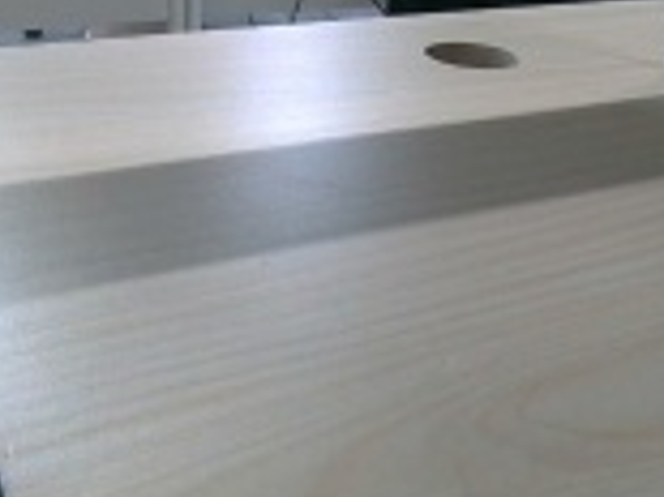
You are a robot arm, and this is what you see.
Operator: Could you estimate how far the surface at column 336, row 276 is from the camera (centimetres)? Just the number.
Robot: 35.7
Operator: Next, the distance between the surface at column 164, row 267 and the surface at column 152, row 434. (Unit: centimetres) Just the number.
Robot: 10.1
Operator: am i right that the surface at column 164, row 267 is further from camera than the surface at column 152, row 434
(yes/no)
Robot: Yes.
